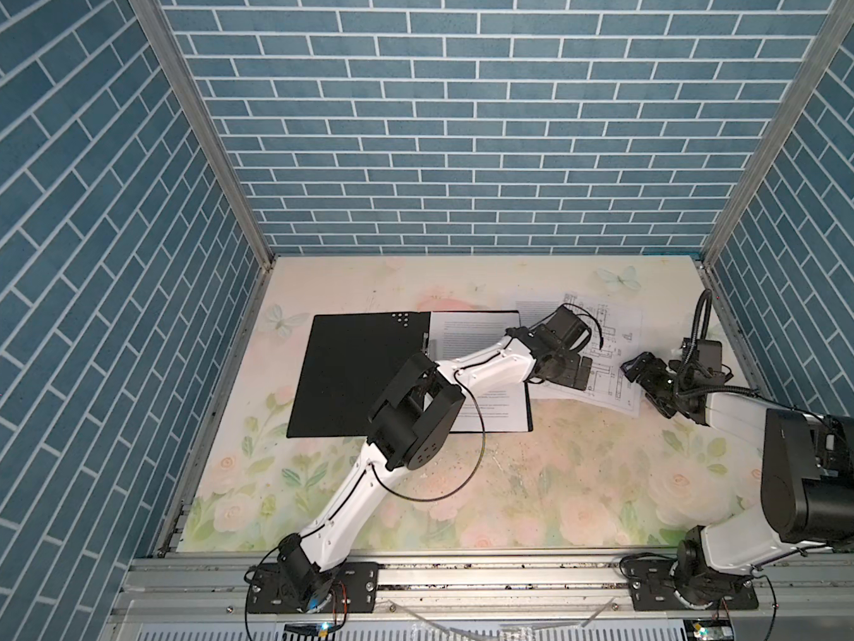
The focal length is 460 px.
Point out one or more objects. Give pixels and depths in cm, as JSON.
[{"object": "aluminium front rail frame", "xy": [580, 612], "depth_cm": 73.6}]
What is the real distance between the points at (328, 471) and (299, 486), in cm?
5.6
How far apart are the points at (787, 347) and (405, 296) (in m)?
0.855
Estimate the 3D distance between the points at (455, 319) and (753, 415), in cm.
66.3
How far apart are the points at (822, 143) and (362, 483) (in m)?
1.008
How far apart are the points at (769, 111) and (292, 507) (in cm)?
122.3
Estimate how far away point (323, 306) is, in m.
1.131
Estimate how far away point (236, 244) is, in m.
1.150
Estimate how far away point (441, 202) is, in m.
1.149
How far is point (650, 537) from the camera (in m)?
0.805
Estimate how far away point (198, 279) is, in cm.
97.5
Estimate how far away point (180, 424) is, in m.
0.910
